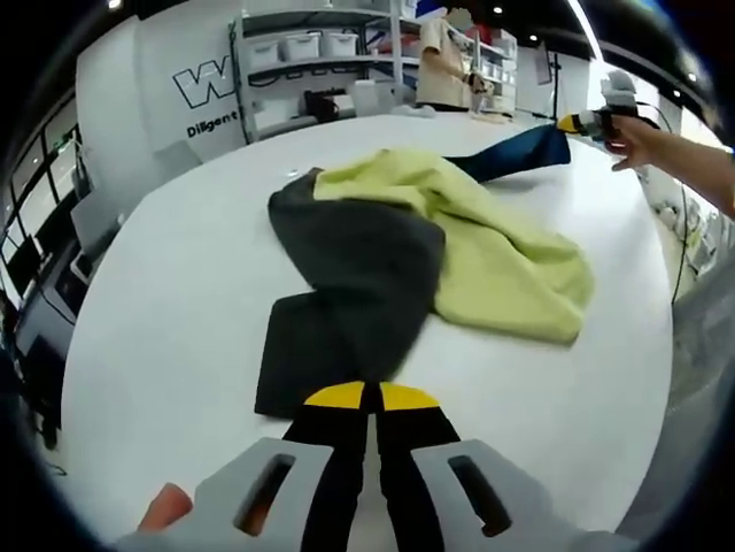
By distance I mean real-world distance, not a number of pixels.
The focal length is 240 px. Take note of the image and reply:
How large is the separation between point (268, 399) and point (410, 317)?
0.324 ft

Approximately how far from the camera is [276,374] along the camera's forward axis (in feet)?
0.418

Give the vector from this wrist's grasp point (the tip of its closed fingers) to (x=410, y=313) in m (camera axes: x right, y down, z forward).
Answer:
(0.026, -0.027, 0.027)

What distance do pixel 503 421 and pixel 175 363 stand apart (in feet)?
0.734

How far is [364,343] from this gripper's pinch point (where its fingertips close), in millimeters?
19

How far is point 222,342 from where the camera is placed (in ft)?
0.485

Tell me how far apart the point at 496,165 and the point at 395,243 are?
24.9 centimetres

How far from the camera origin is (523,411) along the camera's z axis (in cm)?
10.2

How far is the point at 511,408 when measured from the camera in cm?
10.4

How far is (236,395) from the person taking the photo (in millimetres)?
120

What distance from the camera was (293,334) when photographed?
148 mm

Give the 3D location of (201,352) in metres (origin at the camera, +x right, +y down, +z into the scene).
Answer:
(-0.126, 0.056, 0.141)

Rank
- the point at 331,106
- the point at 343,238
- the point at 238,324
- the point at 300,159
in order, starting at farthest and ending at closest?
the point at 331,106 → the point at 300,159 → the point at 343,238 → the point at 238,324

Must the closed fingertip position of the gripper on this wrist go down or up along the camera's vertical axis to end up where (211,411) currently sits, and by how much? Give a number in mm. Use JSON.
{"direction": "down", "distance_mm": 34}

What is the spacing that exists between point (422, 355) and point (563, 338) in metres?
0.103

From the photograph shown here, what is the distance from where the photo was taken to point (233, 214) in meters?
0.296

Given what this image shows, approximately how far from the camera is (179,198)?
16.73 inches

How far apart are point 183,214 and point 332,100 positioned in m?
2.008

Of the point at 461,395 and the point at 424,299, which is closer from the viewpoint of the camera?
the point at 461,395

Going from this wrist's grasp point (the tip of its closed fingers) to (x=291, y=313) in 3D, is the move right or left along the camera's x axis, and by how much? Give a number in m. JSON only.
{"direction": "left", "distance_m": 0.054}

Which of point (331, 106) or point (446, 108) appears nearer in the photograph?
point (446, 108)

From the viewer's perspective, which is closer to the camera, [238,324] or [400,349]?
[400,349]

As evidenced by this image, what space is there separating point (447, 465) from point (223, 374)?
143 mm

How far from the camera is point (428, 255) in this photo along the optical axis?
0.169 m

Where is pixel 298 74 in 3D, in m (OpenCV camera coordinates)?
(-0.786, -2.110, 1.816)

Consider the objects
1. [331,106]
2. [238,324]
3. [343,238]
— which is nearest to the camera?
[238,324]

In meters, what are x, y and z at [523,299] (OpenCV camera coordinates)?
(0.104, 0.016, 0.145)
